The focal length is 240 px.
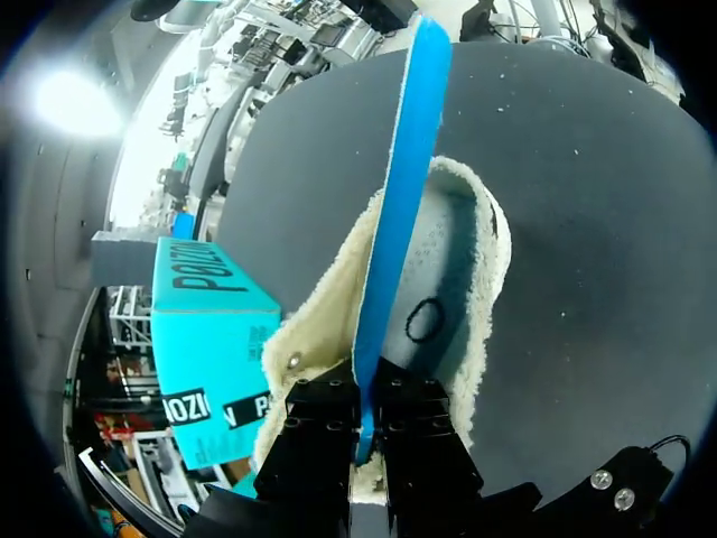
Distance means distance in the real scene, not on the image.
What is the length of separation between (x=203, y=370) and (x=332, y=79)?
427mm

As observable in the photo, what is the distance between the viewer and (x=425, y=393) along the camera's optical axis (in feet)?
0.27

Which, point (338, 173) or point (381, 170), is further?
point (338, 173)

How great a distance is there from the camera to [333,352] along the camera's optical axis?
0.12 meters

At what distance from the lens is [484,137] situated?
134 millimetres

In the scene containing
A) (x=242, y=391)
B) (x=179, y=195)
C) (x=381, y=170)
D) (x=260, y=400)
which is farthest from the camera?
(x=179, y=195)

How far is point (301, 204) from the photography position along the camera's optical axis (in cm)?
26.3

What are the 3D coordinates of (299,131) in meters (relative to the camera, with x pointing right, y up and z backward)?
(-0.097, 0.213, -0.293)

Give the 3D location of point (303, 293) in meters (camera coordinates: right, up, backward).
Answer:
(-0.067, -0.018, -0.248)

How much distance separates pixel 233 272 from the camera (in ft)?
1.09

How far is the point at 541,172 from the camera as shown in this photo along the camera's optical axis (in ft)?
0.36

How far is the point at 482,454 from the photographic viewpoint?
117 millimetres

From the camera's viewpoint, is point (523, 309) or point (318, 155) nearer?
point (523, 309)

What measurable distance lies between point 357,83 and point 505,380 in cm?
33.8

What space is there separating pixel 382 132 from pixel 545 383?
239mm

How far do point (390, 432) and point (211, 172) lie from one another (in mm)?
1208

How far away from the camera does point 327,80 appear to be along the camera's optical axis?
0.887ft

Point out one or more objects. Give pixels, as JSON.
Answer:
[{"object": "thin blue insole", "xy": [400, 202]}]
